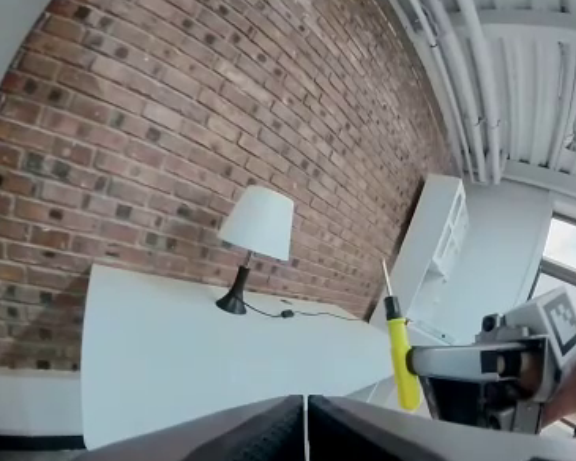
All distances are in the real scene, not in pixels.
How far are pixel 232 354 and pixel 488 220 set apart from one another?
10.335ft

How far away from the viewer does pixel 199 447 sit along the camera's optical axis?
5.1cm

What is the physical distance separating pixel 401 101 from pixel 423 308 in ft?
6.025

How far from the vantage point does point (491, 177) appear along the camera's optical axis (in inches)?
90.31

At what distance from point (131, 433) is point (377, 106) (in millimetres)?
1598

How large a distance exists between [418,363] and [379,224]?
1.505m

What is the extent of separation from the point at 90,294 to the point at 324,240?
1.021 meters

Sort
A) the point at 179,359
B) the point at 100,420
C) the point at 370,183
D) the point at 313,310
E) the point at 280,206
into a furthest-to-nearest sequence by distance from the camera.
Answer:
1. the point at 370,183
2. the point at 313,310
3. the point at 280,206
4. the point at 179,359
5. the point at 100,420

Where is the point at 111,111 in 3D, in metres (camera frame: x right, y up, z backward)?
(-0.481, 0.347, -0.565)

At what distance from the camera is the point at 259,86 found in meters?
0.831

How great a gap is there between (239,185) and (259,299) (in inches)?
17.59

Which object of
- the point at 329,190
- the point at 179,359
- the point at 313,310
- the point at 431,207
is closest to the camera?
the point at 179,359

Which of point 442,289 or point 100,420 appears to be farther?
point 442,289

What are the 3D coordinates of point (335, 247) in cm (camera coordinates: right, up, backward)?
(26.3, -8.8, -130.8)

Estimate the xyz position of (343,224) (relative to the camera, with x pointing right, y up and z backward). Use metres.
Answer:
(0.306, 0.035, -1.312)

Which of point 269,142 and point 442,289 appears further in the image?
point 442,289

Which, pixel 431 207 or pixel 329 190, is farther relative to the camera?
pixel 431 207

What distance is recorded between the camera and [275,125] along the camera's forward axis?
910mm

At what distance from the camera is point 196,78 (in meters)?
0.691

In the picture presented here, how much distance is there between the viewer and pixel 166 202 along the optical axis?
72.0cm

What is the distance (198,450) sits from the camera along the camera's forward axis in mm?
49

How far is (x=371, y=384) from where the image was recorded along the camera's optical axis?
51.4 cm

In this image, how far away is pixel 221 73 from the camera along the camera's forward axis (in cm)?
73.7
